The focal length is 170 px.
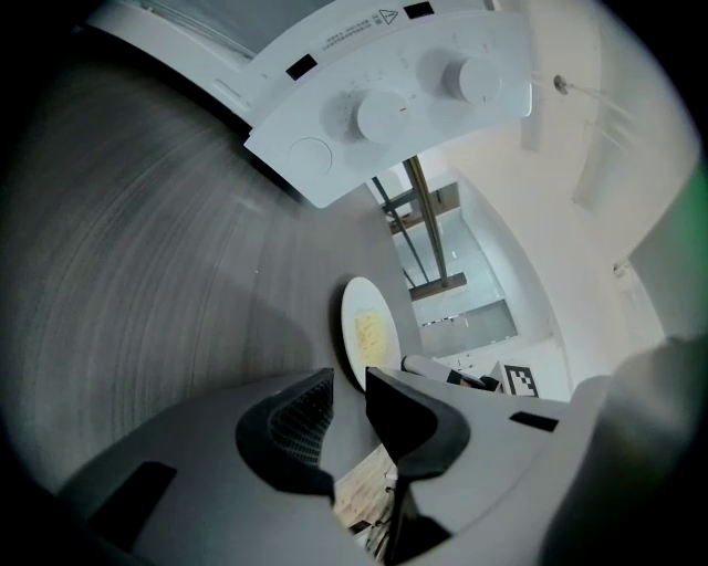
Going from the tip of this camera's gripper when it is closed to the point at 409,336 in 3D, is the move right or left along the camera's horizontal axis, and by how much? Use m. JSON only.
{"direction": "right", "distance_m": 0.138}

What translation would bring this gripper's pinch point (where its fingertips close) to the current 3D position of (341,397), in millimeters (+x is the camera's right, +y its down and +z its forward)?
(-18, 43, 20)

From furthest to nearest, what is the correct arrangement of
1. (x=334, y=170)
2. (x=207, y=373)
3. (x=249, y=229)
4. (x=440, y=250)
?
(x=440, y=250)
(x=334, y=170)
(x=249, y=229)
(x=207, y=373)

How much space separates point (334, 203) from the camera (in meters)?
0.268

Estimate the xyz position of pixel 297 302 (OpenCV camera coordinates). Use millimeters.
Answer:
(-44, 13, 127)

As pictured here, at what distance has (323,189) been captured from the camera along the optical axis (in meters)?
0.149

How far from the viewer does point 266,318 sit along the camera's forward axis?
0.099 m

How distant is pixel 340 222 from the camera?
0.259 m

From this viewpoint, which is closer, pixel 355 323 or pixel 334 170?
pixel 334 170

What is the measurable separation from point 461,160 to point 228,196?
4.201m

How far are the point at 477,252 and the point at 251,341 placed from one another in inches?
179.92

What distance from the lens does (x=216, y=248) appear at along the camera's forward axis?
81 mm

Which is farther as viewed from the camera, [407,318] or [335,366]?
[407,318]

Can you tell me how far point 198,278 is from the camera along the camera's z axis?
2.71 inches

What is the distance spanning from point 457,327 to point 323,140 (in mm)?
4162

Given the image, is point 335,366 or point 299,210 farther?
point 299,210

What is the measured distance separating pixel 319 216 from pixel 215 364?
19.2 centimetres

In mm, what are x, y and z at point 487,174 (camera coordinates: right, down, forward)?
(2450, -2044, 2224)

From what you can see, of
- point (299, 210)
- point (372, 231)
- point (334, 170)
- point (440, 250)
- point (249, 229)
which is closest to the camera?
point (249, 229)

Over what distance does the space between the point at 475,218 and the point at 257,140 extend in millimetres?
4283

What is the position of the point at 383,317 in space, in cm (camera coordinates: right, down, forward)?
(4.8, 5.0, 25.6)

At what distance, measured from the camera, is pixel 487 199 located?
215.2cm

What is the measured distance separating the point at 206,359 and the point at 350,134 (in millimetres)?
172

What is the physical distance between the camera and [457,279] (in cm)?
208.1

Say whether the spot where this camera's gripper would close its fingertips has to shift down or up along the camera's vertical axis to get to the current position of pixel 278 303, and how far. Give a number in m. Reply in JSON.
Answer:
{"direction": "up", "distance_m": 0.041}

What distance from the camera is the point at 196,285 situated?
67 mm

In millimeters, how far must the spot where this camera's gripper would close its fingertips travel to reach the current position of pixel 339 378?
44
